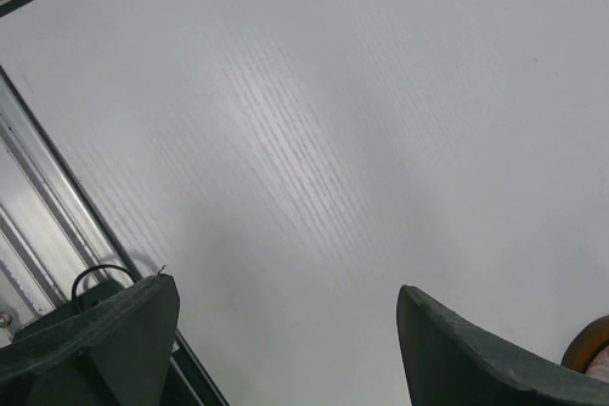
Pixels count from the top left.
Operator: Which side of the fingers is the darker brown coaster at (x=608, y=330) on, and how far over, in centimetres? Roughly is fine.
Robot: 23 centimetres to the right
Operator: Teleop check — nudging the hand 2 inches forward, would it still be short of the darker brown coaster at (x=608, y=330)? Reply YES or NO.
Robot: YES
